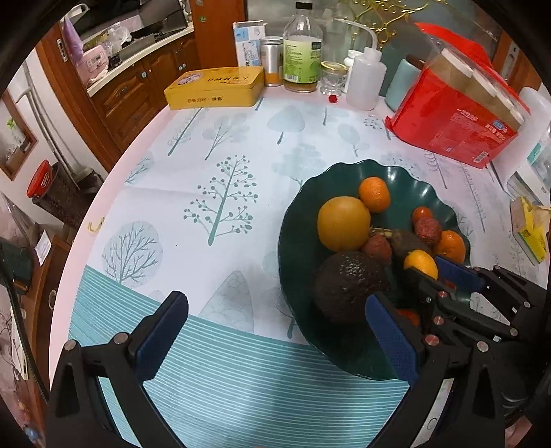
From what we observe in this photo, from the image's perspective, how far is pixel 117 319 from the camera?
174 millimetres

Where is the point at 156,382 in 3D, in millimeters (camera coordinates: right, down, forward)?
(-118, 148, 149)

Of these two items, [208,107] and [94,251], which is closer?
[94,251]

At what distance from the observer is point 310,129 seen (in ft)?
0.966

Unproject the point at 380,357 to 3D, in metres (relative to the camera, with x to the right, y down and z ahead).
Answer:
(0.097, 0.114, 0.152)

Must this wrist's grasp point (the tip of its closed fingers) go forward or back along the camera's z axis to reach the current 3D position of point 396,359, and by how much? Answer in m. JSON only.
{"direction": "back", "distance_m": 0.062}

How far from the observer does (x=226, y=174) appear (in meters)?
0.254

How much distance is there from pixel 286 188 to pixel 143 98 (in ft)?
4.288

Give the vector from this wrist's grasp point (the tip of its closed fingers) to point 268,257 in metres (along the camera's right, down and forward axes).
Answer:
(-0.006, -0.012, 0.077)

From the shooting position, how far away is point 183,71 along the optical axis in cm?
115.1

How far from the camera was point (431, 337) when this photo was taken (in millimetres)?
63

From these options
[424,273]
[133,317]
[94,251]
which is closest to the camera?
[424,273]

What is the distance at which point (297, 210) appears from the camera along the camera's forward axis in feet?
0.663

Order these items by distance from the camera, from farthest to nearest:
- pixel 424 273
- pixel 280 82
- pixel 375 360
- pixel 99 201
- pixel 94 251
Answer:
1. pixel 280 82
2. pixel 99 201
3. pixel 94 251
4. pixel 375 360
5. pixel 424 273

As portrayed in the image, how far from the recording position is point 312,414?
14.0cm

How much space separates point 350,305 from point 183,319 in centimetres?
10.8

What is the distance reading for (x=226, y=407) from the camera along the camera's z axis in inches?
5.62

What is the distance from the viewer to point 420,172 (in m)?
0.263

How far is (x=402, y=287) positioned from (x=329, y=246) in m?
0.093

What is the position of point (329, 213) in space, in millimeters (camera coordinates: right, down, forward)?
(47, -17, 176)

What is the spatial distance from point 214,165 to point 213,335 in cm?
20.5

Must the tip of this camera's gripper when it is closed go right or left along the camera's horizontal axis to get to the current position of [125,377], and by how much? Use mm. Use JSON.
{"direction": "left", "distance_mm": 48}

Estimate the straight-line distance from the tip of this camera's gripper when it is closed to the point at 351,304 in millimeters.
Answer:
56

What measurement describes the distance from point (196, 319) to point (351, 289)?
14.2cm

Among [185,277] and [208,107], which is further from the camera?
[208,107]

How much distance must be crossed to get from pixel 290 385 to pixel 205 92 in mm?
437
